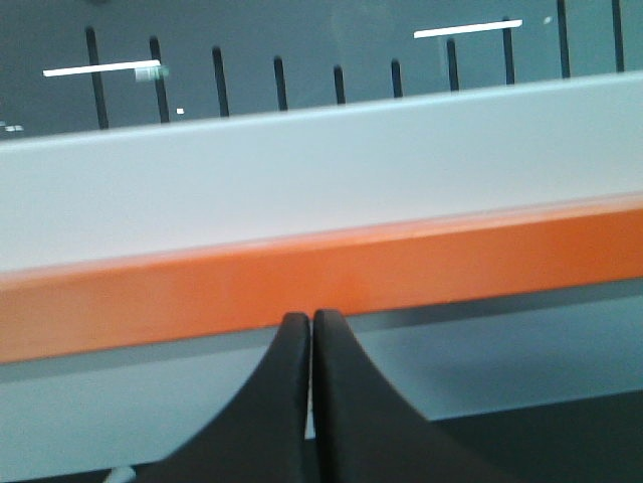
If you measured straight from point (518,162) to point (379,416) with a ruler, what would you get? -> 15.4 cm
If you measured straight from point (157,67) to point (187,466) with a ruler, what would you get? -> 19.6 cm
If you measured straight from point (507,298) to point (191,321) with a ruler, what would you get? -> 12.7 cm
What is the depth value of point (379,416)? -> 7.4 cm
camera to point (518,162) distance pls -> 19.9 cm
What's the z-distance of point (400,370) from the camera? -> 20.3 cm
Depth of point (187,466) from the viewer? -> 6.1 cm
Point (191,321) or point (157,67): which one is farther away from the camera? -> Point (157,67)
